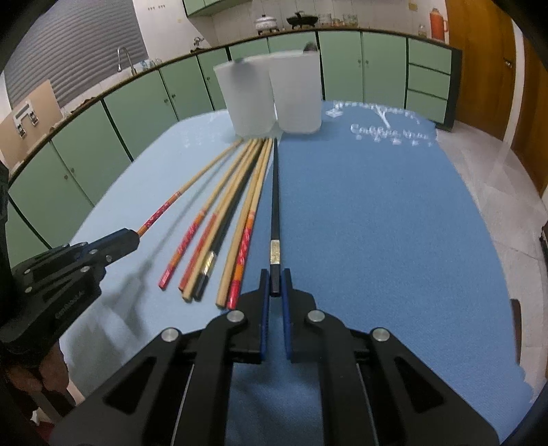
**Question:** Give me the difference in range between the point at (108, 220) and the point at (408, 302), the first being farther.
**Answer:** approx. 12.7 cm

**Question:** Find the depth of the point at (352, 62).
**Answer:** approx. 124.5 cm

**Question:** I wonder if the point at (372, 281) is further away from the camera than the point at (261, 183). Yes or no?
**Answer:** no

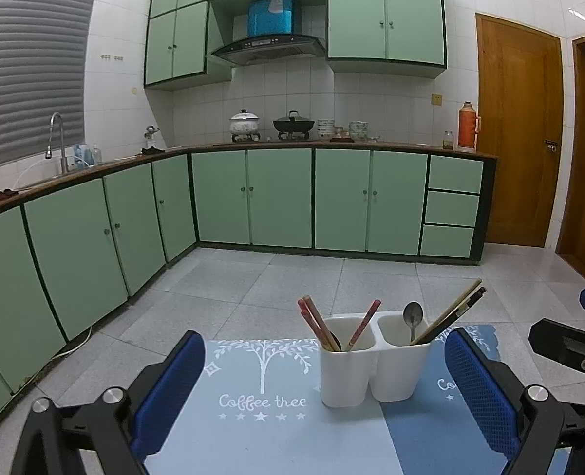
**Question:** Find the depth of the point at (258, 346).
**Answer:** approx. 51.5 cm

**Question:** I wonder if the point at (366, 358) is further away from the camera than the point at (235, 225). Yes or no?
**Answer:** no

